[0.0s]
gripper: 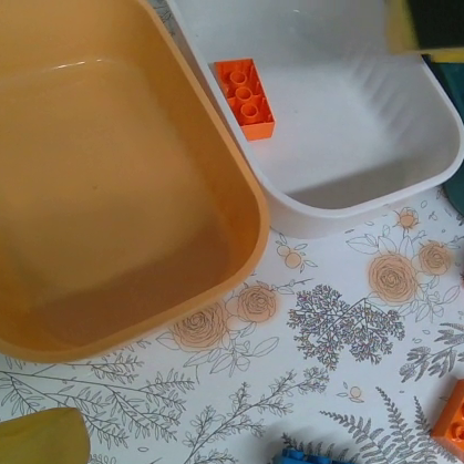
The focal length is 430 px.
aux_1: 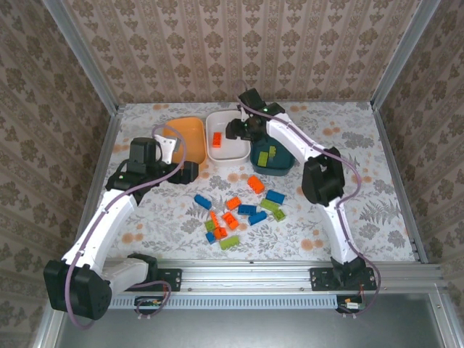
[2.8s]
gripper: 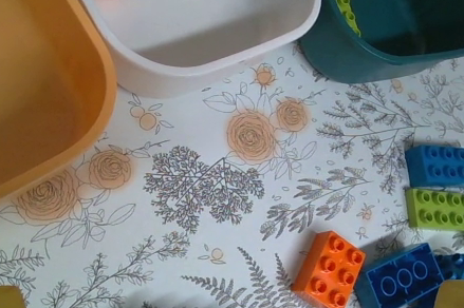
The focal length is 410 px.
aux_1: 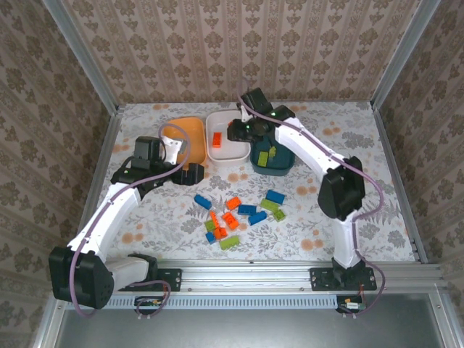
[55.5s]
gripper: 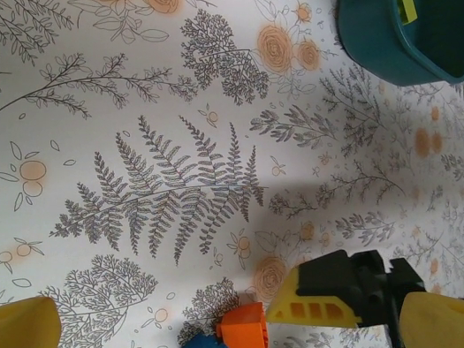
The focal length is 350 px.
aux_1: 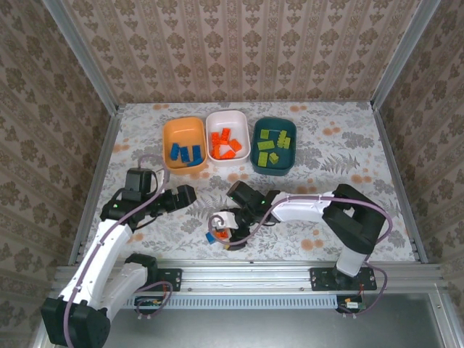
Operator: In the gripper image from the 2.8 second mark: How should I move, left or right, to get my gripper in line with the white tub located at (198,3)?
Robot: left
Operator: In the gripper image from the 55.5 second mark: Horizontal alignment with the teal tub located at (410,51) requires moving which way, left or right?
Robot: right
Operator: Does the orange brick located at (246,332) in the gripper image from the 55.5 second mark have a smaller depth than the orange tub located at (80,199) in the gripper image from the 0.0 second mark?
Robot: Yep
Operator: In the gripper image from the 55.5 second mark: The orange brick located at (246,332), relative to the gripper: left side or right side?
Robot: right
